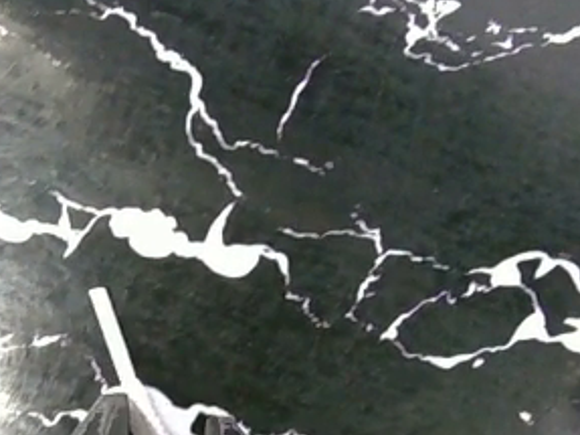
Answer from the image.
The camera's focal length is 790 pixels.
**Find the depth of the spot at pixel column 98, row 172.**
I'd say 147 mm.

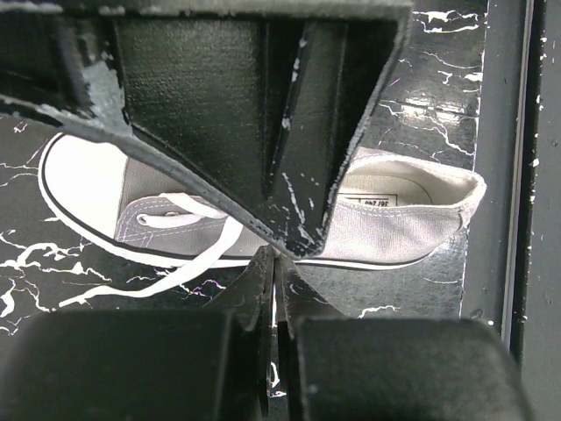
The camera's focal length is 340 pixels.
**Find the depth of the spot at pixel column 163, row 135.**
I'd say 71 mm.

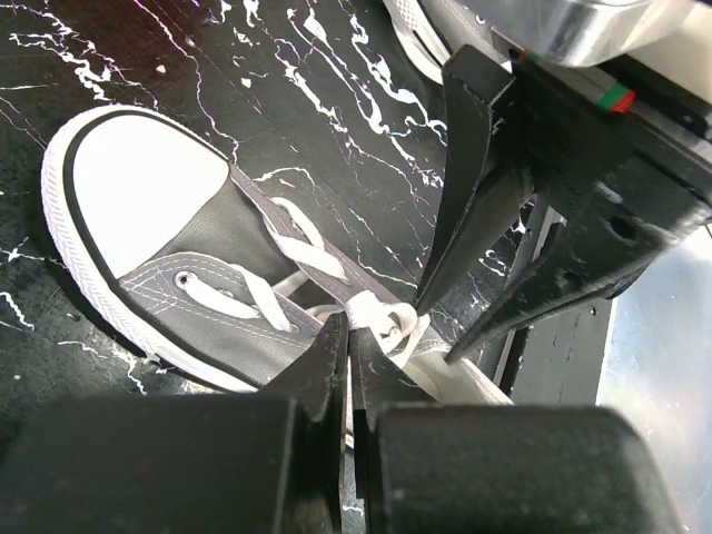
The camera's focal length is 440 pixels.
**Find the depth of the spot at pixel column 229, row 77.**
I'd say 253 mm.

